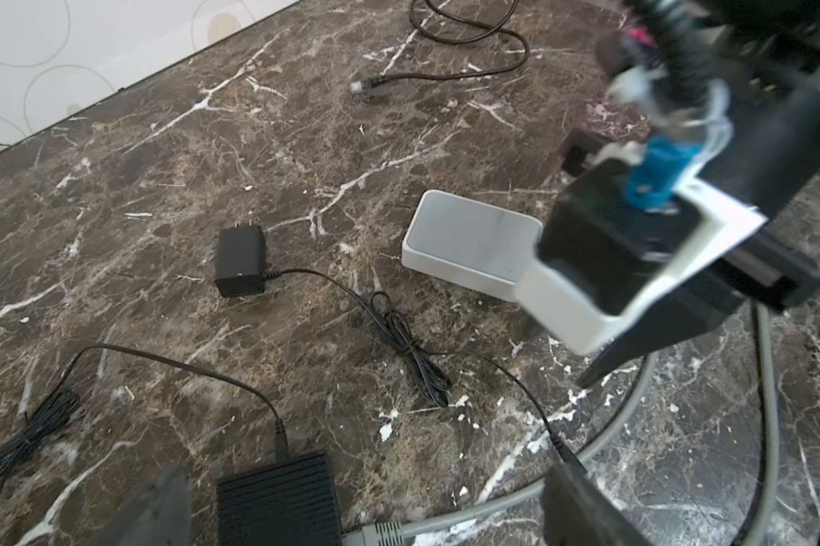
Hand placement for shoving the switch away from the gripper: left or right side of it, from the camera's view? -> right
Would lifting the switch straight up in the picture leave it on the left side of the image? -> yes
